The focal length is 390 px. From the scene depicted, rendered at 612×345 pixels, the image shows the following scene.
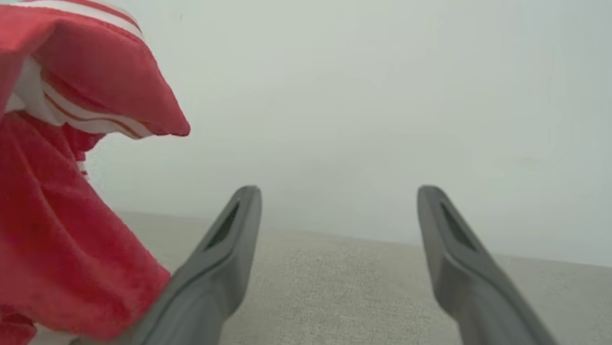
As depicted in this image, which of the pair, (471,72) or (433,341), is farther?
(471,72)

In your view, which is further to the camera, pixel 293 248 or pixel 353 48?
pixel 353 48

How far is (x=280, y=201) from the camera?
0.682 m

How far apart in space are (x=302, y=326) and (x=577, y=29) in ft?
1.714

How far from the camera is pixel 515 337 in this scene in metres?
0.062

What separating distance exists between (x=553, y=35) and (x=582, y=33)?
0.038m

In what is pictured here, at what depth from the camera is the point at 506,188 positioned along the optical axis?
0.583 metres

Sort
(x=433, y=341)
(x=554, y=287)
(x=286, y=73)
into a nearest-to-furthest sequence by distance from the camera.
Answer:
(x=433, y=341)
(x=554, y=287)
(x=286, y=73)

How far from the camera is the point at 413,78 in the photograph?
569 mm

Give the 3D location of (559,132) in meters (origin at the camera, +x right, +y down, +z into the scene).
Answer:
(0.372, -0.058, 0.541)

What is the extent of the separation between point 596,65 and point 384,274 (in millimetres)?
424

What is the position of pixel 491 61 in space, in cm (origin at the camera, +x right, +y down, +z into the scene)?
(26.4, -15.8, 53.6)

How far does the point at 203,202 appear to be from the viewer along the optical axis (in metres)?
0.722

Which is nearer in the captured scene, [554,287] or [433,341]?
[433,341]

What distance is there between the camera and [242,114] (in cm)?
65.2

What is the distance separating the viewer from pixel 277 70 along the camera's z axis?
24.20 inches

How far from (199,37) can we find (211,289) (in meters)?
0.617

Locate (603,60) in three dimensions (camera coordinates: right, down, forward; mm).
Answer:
(410, -155, 499)

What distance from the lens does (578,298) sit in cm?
35.7

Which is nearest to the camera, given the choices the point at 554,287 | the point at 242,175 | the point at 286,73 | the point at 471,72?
the point at 554,287

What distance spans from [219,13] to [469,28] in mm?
374

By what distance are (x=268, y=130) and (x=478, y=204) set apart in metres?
0.360

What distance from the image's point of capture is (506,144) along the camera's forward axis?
564 millimetres
